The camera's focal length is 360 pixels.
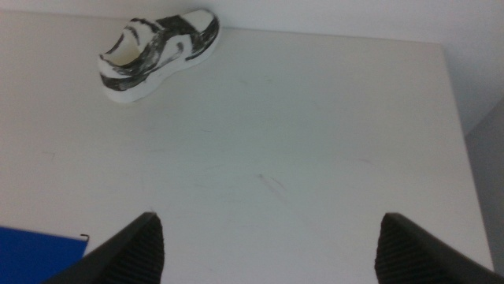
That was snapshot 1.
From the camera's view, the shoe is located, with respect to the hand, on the left.
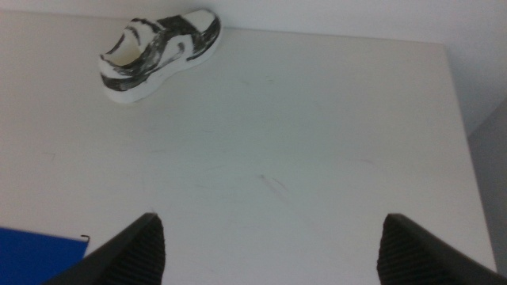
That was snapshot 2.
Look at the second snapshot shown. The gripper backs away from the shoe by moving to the right.
